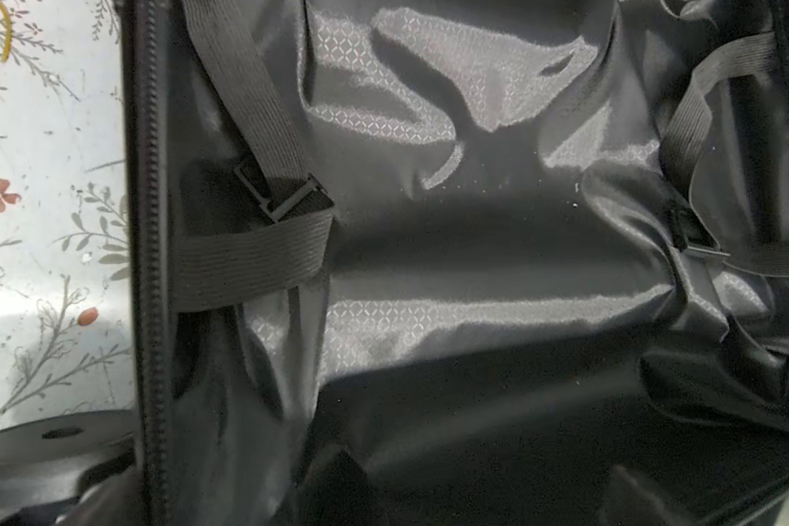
Query: After turning the picture upside down, would the luggage @ (x=504, y=257) end up nearer the top edge than the black strap @ (x=742, y=58)?
Options: no | yes
Result: yes
Query: If a scanner bar swept this photo starting at its right side, which would it pass over sooner, the black strap @ (x=742, y=58) or the luggage @ (x=504, y=257)?
Options: the black strap | the luggage
Result: the black strap
Query: Turning the picture 90 degrees anticlockwise into portrait, which half would hold the black strap @ (x=742, y=58), the bottom or top?
Options: bottom | top
Result: top
